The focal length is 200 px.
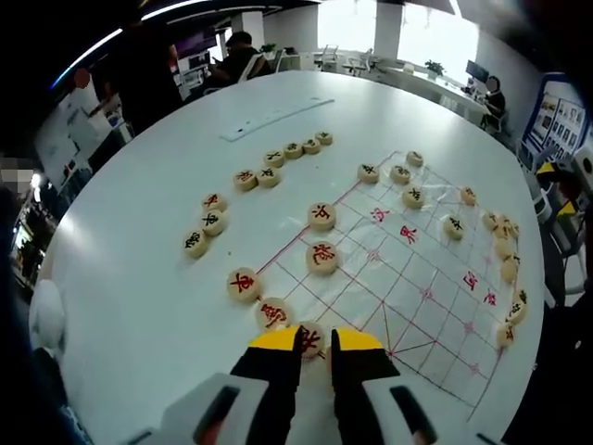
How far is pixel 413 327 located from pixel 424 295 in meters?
0.03

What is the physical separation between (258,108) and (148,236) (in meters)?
0.37

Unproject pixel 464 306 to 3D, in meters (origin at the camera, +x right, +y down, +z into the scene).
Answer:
(0.145, 0.063, 0.133)

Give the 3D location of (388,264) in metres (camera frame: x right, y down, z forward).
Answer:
(0.068, 0.022, 0.160)

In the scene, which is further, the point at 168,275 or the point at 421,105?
the point at 421,105

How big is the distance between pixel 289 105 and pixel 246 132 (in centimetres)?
15.5

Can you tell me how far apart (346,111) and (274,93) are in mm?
268

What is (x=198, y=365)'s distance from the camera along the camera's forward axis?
4.45 inches

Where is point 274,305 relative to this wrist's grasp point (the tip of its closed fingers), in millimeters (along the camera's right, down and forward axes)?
(-23, -3, 8)

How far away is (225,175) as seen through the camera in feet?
0.76

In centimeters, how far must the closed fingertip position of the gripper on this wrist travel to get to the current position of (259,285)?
4.5

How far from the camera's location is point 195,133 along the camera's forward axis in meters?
0.33

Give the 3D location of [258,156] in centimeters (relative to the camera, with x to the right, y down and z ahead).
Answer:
(-7.5, -11.8, 25.2)

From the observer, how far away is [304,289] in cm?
15.1

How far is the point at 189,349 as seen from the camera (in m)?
0.12

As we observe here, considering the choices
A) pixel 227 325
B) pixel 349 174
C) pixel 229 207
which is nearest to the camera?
pixel 227 325

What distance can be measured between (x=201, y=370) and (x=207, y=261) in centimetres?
9.9

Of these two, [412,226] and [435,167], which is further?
[435,167]

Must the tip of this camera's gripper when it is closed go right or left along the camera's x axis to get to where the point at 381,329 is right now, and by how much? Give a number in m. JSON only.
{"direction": "right", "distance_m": 0.056}

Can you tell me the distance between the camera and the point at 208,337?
12.7 cm

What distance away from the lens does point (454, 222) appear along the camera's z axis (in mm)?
170

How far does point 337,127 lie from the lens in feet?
0.98

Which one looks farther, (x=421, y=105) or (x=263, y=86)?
(x=263, y=86)

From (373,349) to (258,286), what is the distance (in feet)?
0.31

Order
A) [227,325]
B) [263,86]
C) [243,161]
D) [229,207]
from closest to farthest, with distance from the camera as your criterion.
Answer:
[227,325], [229,207], [243,161], [263,86]

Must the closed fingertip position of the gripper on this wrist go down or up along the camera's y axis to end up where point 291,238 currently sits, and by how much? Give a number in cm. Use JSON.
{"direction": "up", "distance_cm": 5.1}

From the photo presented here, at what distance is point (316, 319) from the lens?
13.8 centimetres
